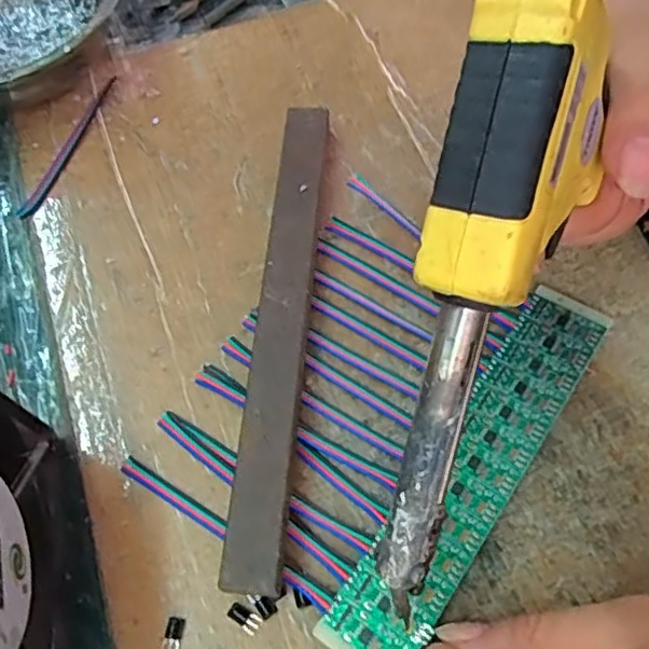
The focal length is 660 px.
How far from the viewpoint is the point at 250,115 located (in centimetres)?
33.7

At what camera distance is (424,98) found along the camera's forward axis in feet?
1.103

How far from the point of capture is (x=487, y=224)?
166mm

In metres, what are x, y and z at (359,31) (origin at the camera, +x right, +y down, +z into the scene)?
(0.019, -0.161, 0.362)

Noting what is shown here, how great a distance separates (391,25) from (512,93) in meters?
0.228

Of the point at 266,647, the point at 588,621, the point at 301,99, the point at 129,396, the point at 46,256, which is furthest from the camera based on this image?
the point at 301,99

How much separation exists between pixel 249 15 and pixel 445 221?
26.2cm

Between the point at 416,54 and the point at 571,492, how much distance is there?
0.235 m

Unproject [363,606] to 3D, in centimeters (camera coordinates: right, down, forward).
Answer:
(1.3, 9.6, 22.5)

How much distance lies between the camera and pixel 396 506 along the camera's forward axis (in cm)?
18.8

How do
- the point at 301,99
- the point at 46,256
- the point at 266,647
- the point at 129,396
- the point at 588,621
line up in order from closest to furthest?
the point at 588,621 → the point at 266,647 → the point at 129,396 → the point at 46,256 → the point at 301,99

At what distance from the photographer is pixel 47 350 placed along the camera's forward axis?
287mm

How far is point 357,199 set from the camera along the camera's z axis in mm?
308

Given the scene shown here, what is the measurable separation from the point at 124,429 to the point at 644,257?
9.15 inches

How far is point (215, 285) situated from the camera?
0.292m

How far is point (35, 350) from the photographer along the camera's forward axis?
28.6 cm

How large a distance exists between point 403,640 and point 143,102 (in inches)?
11.13

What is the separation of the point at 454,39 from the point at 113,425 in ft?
0.859

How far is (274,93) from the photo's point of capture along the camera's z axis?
34.4 cm

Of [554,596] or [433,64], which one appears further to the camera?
[433,64]

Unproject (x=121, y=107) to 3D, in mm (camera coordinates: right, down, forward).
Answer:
(-106, -113, 343)

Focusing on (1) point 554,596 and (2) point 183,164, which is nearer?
(1) point 554,596
